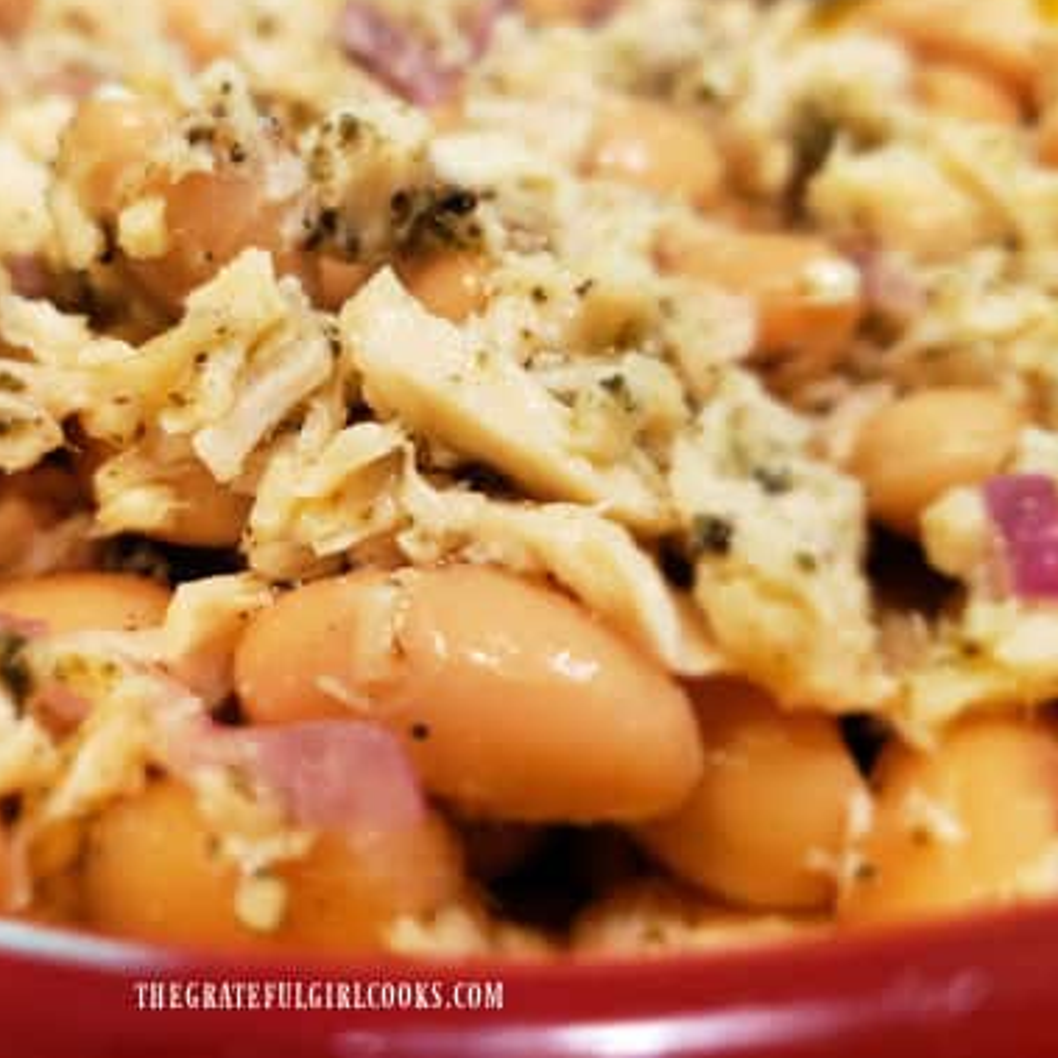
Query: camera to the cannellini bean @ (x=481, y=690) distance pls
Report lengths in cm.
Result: That's 9.5 centimetres.
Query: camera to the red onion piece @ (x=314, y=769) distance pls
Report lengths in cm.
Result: That's 9.6 centimetres.
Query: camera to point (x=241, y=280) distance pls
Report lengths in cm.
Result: That's 10.4 centimetres.
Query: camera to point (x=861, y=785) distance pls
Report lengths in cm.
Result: That's 10.1 centimetres.
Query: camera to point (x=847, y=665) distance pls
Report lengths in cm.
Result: That's 10.0 centimetres.
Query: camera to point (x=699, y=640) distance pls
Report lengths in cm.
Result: That's 10.0 centimetres.
